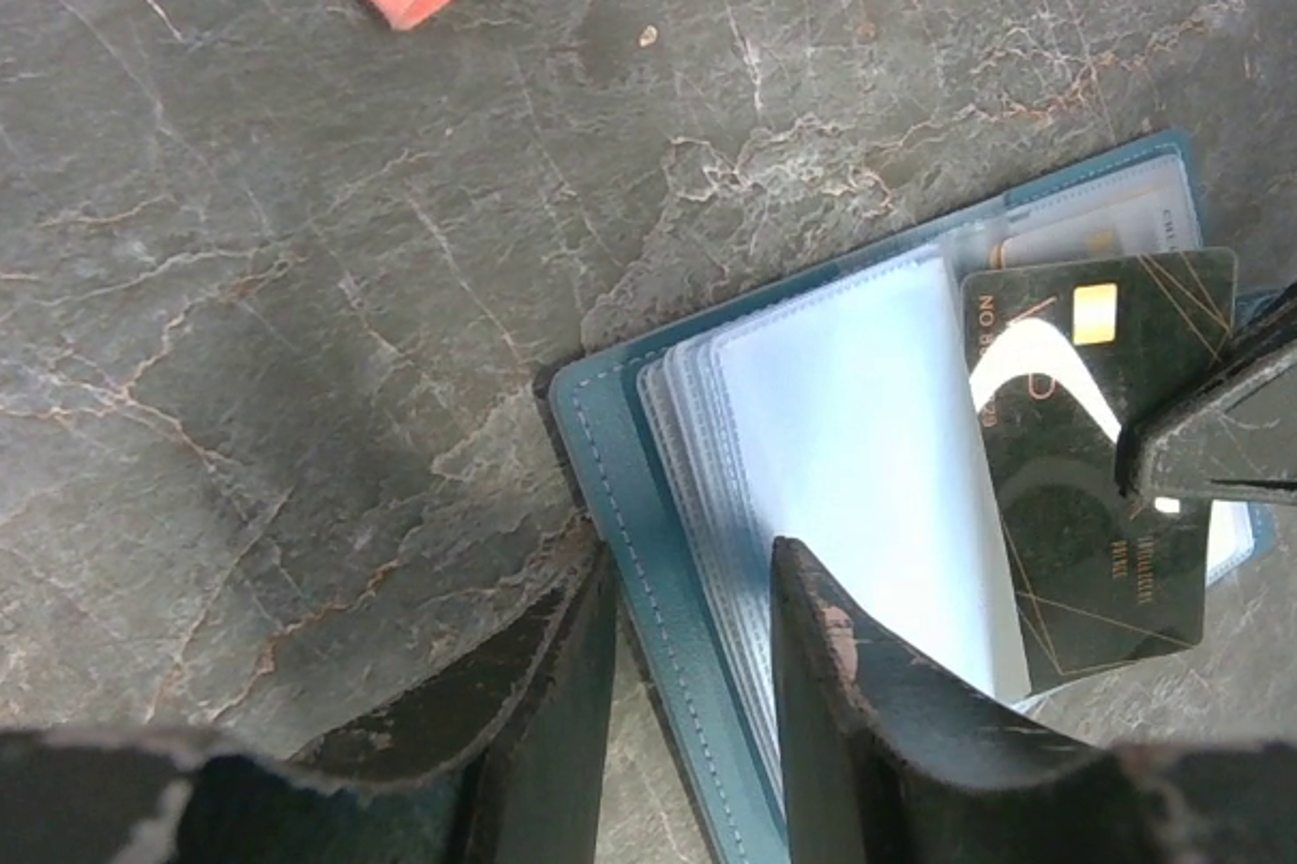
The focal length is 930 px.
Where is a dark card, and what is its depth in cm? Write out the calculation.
Location: (1098, 335)
Edges: (1097, 262), (1133, 659)
Size in pixels = sqrt((1133 - 1097)^2 + (659 - 262)^2) = 399 px
Physical size: about 8.1 cm
Depth = focal length * physical size / size in pixels = 930 * 8.1 / 399 = 18.9 cm
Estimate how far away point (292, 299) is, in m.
0.129
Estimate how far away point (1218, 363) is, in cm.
17.7
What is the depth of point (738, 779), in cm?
16.5
